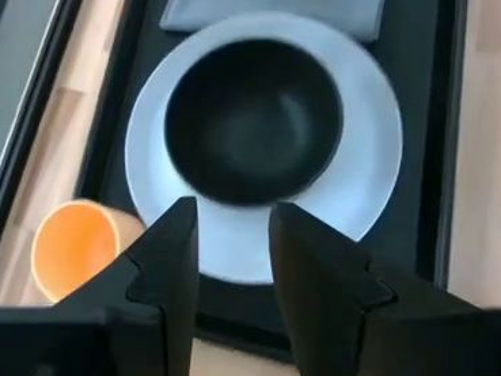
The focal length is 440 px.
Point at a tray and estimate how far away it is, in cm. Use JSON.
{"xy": [417, 48], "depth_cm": 41.7}
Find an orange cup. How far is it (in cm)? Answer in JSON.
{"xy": [86, 232], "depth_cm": 42.0}
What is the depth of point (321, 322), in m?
0.073
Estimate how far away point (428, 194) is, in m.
0.379
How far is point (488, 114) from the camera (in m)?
0.383
